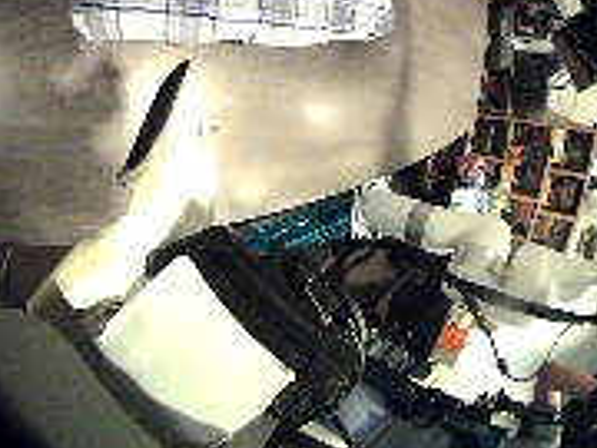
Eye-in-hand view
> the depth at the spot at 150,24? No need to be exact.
14 centimetres.
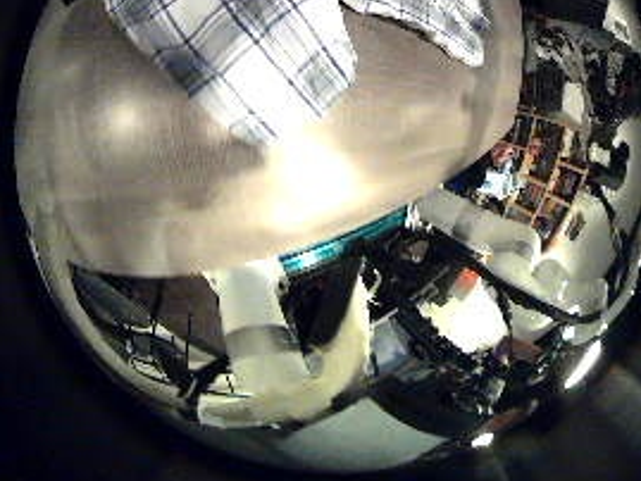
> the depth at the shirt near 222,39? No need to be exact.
5 centimetres.
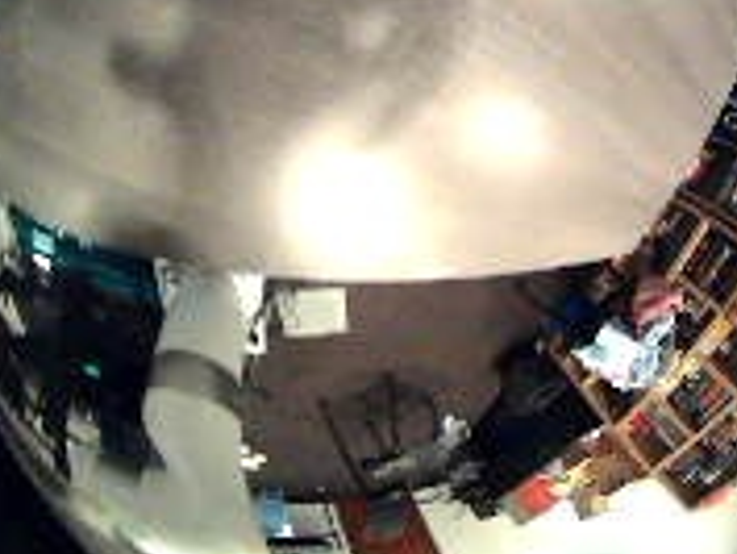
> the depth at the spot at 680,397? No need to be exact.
130 centimetres.
